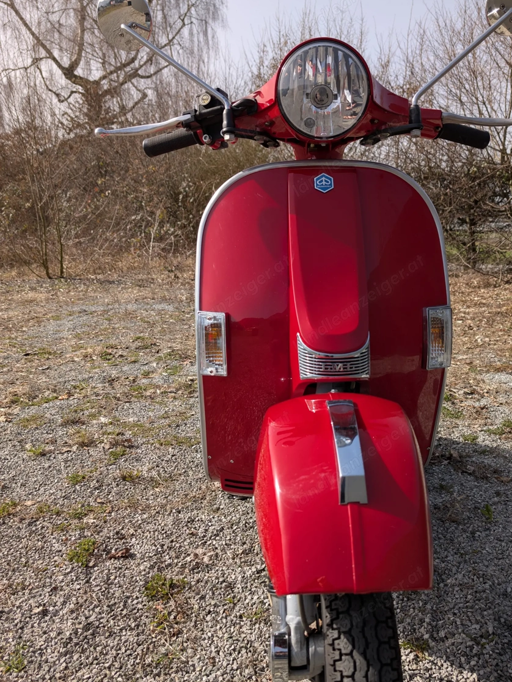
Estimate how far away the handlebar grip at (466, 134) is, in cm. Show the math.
Edge pixels: (440, 129), (489, 141)
Physical size ~ 9.6 cm
Apparent size = sqrt((489 - 440)**2 + (141 - 129)**2) = 50 px
Focal length ~ 560 px
Distance = focal length * physical size / apparent size = 560 * 9.6 / 50 = 107.5 cm
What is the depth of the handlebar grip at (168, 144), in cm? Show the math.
Edge pixels: (143, 149), (196, 134)
Physical size ~ 10.3 cm
Apparent size = sqrt((196 - 143)**2 + (149 - 134)**2) = 55 px
Distance = focal length * physical size / apparent size = 560 * 10.3 / 55 = 104.9 cm
